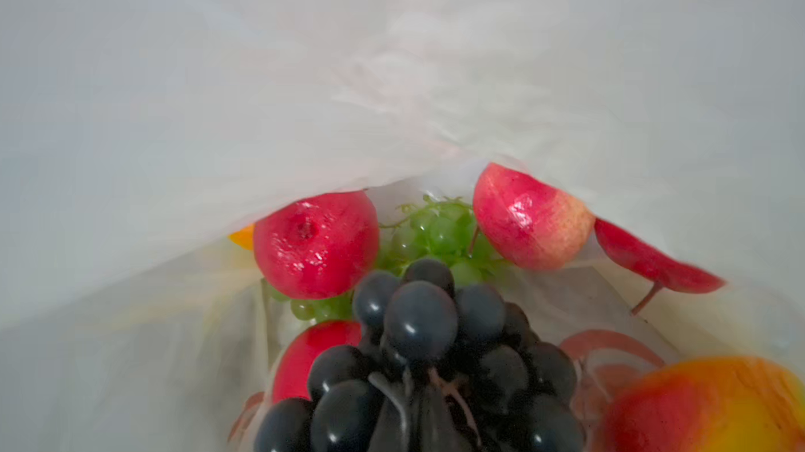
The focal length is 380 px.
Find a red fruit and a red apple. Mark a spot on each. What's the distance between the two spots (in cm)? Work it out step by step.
Red fruit: pixel (317, 241), depth ~ 16.1 cm
Red apple: pixel (535, 222), depth ~ 17.3 cm
Difference across the image ~ 9.5 cm
Depth difference = 17.3 - 16.1 = 1.2 cm
Distance = sqrt(difference across the image**2 + depth difference**2) = sqrt(9.5**2 + 1.2**2) = 9.6 cm
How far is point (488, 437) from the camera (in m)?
0.090
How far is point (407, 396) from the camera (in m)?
0.089
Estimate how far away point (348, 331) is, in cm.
18.0
